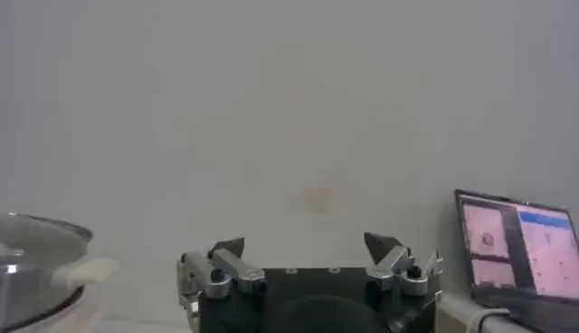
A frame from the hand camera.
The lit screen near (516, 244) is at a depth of 27.4 in.
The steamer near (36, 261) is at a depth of 12.4 in.
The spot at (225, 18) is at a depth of 27.1 in.
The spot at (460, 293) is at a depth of 27.9 in.
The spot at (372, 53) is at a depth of 28.7 in.
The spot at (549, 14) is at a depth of 31.8 in.
